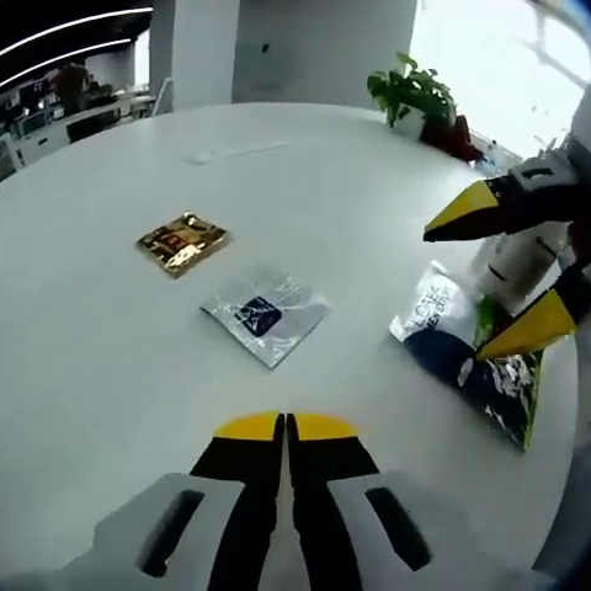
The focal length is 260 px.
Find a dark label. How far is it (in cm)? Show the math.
Location: (265, 313)
Opposite edges: (246, 302), (271, 328)
Span in pixels = sqrt((271 - 246)^2 + (328 - 302)^2) = 36 px
Real span: about 2.4 cm
Depth = focal length * real span / span in pixels = 260 * 2.4 / 36 = 17.3 cm
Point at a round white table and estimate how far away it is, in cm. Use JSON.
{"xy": [60, 320], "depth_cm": 14.3}
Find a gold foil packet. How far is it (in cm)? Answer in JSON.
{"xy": [181, 241], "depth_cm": 20.4}
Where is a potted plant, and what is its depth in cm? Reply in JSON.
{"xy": [414, 95], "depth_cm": 61.2}
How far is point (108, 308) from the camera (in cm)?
15.6
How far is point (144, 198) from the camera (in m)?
0.255
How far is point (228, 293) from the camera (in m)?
0.174
